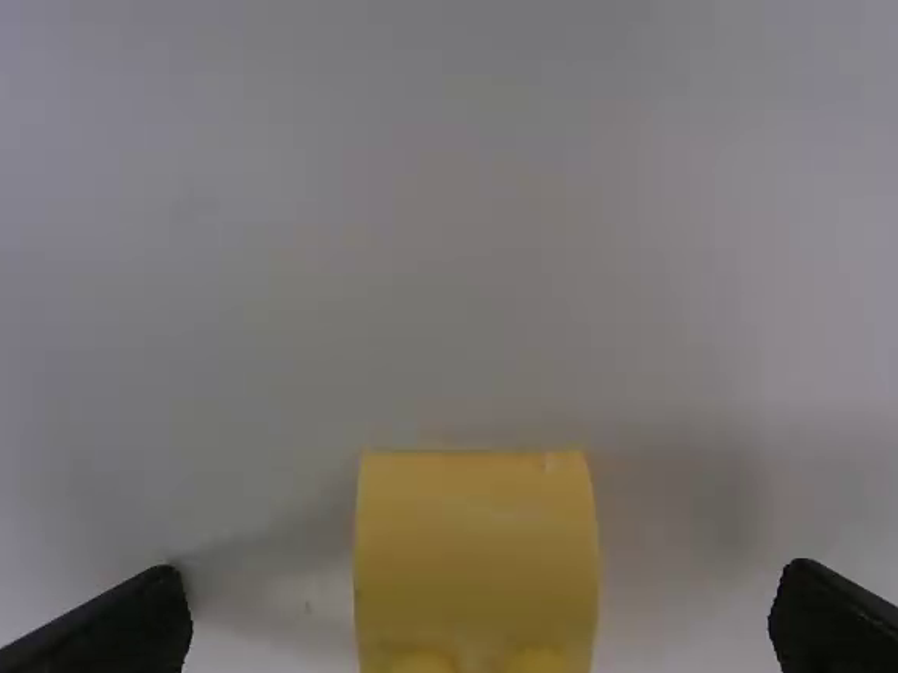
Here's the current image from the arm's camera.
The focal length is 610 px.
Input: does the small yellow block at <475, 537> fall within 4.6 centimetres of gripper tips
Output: yes
